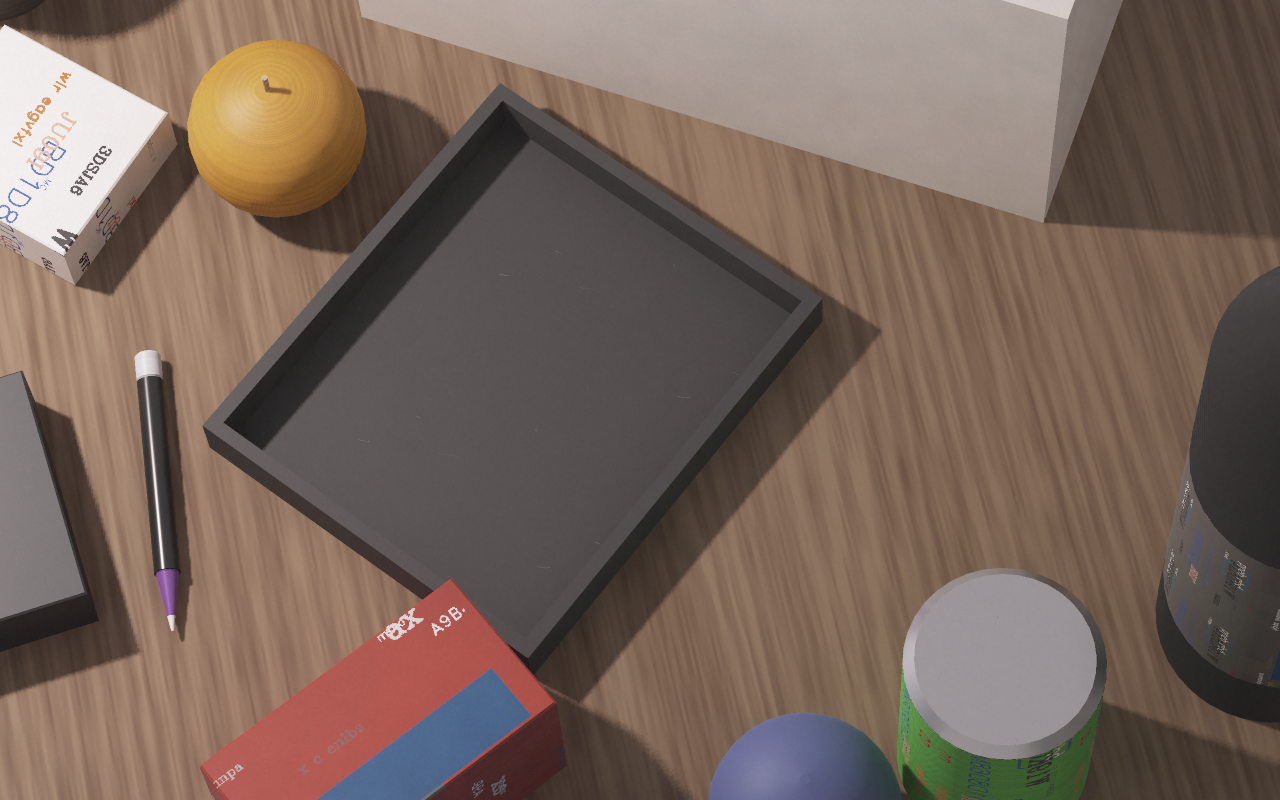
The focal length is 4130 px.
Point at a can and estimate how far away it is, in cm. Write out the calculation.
Position in the image: (1000, 691)
Edge pixels: (901, 684), (1104, 684)
Apparent size = 1104 − 901 = 203 px
Physical size ≈ 7.3 cm
Depth = focal length × physical size / apparent size = 4130 × 7.3 / 203 = 148.5 cm
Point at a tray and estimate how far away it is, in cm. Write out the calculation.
Position in the image: (515, 374)
Edge pixels: (363, 556), (660, 191)
Apparent size = √((660 − 363)² + (556 − 191)²) = 471 px
Physical size ≈ 19.4 cm
Depth = focal length × physical size / apparent size = 4130 × 19.4 / 471 = 170.1 cm
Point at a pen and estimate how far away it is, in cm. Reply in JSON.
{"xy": [158, 478], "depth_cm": 164.4}
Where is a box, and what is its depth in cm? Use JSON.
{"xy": [69, 155], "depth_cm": 168.3}
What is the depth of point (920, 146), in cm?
166.5
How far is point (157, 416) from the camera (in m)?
1.656
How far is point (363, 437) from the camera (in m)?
1.656
